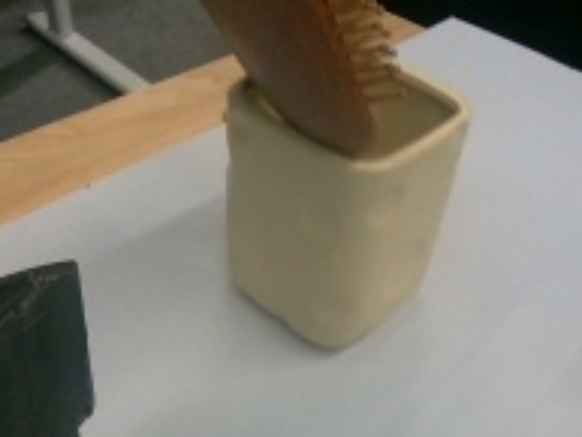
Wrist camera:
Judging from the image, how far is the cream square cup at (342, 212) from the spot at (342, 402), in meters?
roughly 0.093 m
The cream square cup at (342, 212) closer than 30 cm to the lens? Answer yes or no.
yes
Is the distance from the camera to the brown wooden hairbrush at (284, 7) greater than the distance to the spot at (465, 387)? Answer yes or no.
no
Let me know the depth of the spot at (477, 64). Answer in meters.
roughly 0.553 m
